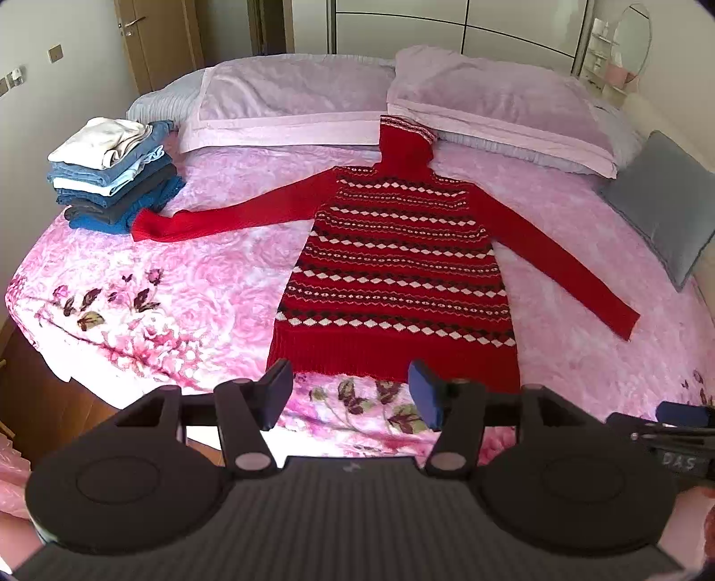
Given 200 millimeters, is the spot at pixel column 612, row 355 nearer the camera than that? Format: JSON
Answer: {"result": false}
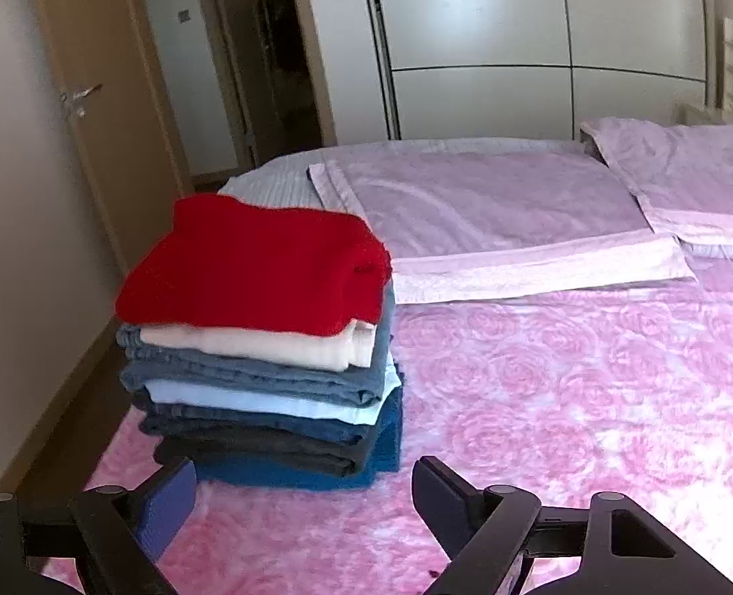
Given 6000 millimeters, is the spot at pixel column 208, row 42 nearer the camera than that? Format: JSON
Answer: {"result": true}
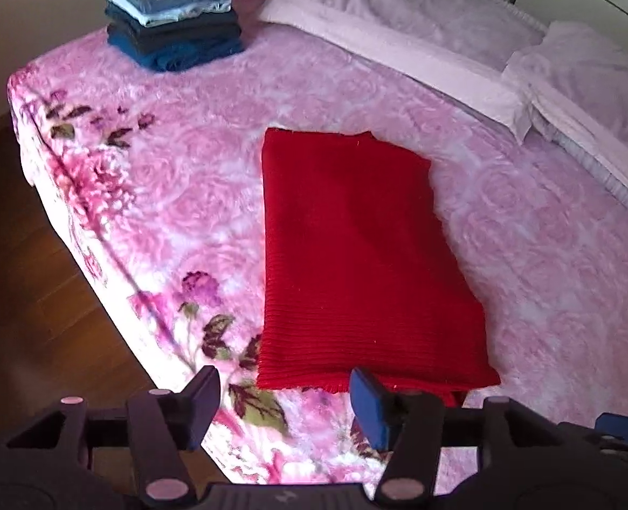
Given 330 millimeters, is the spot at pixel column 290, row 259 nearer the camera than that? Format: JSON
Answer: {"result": false}
